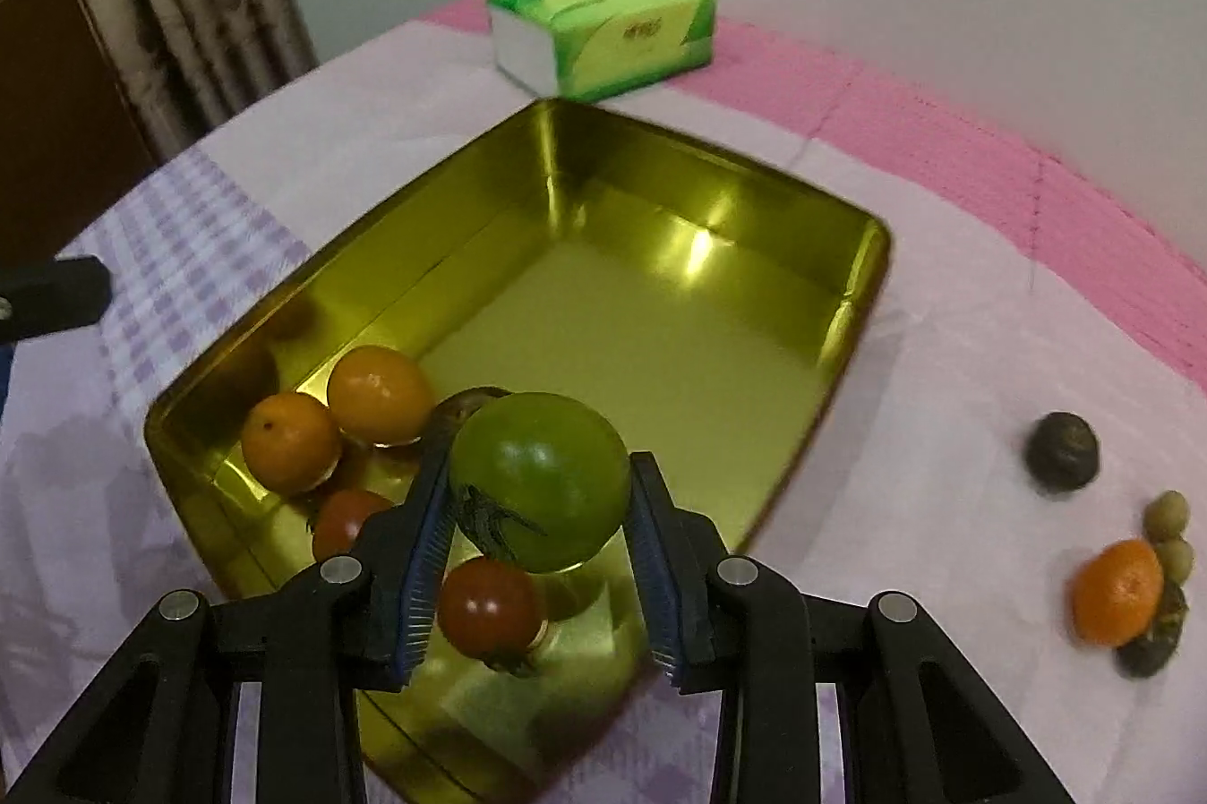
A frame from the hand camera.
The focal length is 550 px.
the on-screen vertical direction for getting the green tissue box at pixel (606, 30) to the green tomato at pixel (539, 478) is down
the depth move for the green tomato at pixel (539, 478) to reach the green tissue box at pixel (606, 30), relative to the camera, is farther
